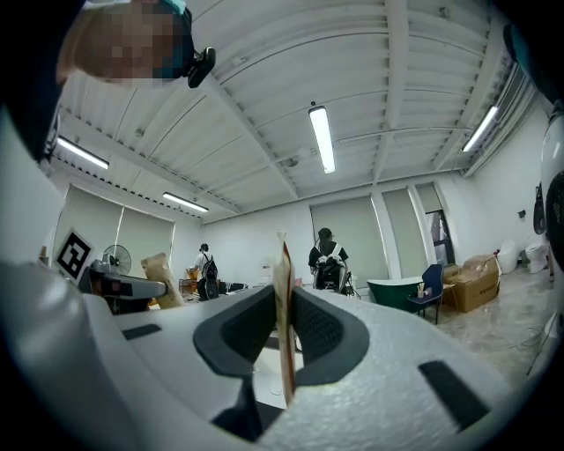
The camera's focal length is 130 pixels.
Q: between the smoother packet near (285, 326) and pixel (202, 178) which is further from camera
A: Pixel (202, 178)
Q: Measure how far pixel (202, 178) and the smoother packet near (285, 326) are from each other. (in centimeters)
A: 316.0 cm
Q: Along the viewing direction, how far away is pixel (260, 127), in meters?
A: 1.612 m
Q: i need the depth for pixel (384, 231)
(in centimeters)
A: 252.6 cm
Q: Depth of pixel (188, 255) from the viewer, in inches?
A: 161.3 in
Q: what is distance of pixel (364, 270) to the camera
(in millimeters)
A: 2608 mm
